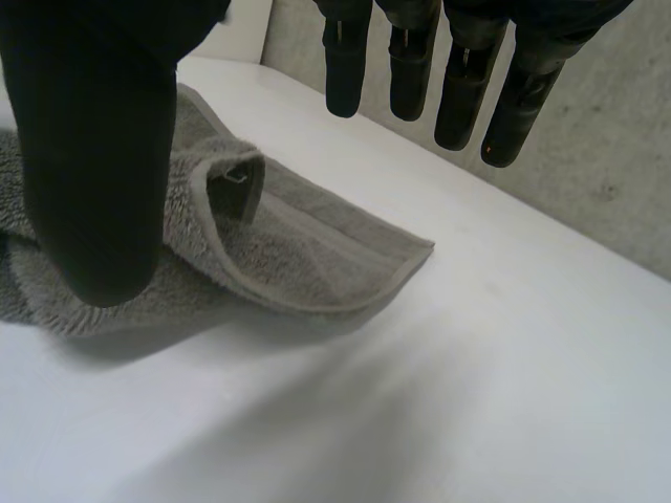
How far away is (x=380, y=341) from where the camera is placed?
277 millimetres

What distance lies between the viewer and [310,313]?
273mm

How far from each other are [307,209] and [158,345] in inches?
8.36

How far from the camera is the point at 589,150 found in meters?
0.608

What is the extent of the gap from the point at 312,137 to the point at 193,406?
1.561 ft

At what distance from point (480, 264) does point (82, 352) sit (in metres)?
0.352

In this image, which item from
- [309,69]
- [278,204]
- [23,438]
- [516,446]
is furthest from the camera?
[309,69]

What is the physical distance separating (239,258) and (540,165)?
1.827ft

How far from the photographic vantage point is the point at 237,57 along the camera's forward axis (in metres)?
0.920

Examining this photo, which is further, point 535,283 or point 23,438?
point 535,283

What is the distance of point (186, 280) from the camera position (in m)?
0.246

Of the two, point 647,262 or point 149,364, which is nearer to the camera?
point 149,364

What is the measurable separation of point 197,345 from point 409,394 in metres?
0.127

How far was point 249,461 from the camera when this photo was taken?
185 millimetres

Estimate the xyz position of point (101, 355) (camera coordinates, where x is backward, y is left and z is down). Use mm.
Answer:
(-206, 116, 54)

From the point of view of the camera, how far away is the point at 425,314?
1.042 ft

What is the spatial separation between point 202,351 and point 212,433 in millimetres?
49

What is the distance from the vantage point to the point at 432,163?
0.694 metres

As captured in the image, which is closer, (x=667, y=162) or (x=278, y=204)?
(x=278, y=204)

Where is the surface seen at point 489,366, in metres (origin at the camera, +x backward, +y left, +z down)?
(-0.290, -0.111, 0.084)

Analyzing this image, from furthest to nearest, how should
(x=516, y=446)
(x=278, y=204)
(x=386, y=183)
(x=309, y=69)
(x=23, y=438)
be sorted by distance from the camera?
1. (x=309, y=69)
2. (x=386, y=183)
3. (x=278, y=204)
4. (x=516, y=446)
5. (x=23, y=438)

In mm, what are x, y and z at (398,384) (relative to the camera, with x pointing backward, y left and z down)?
(-251, -41, 83)

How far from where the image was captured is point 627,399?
30.9 centimetres
